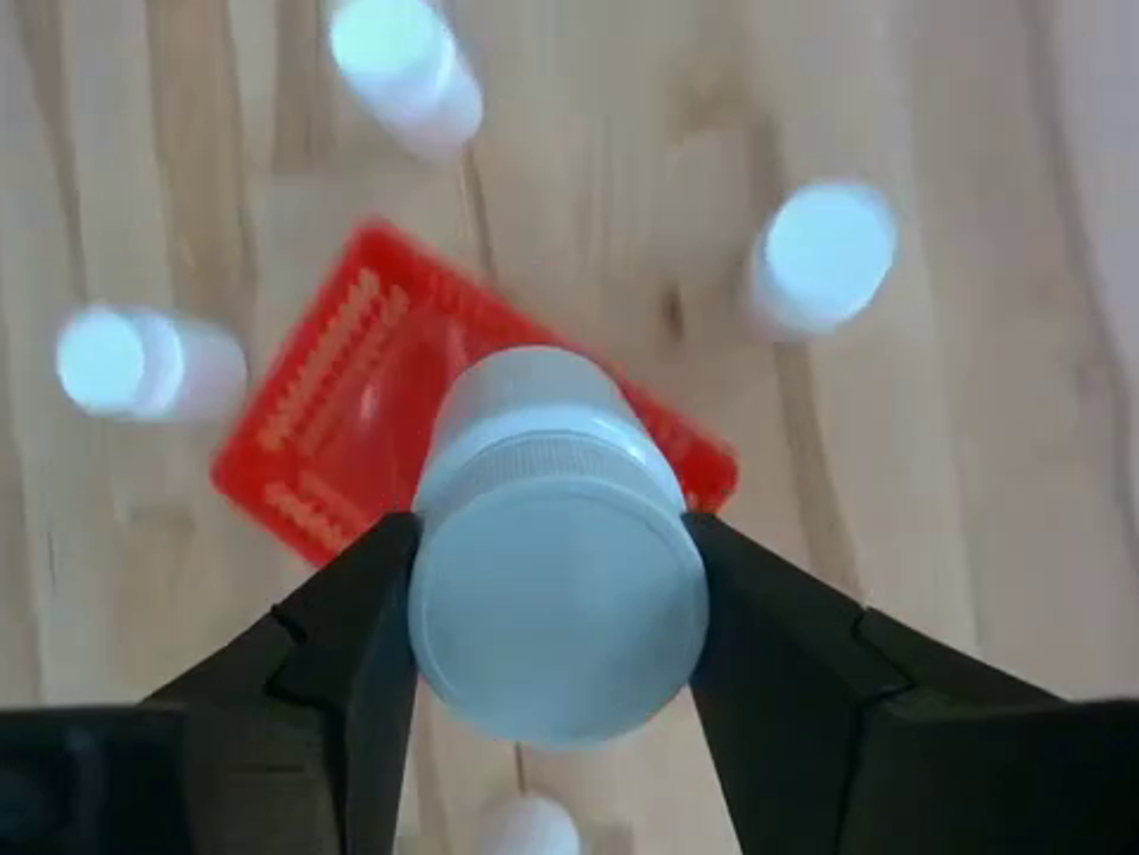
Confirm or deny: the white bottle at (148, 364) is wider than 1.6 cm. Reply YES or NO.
YES
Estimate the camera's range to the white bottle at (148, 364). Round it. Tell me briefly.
The range from the camera to the white bottle at (148, 364) is 27 cm.
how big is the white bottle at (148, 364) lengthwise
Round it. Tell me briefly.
Measured end to end, the white bottle at (148, 364) is approximately 7 cm.
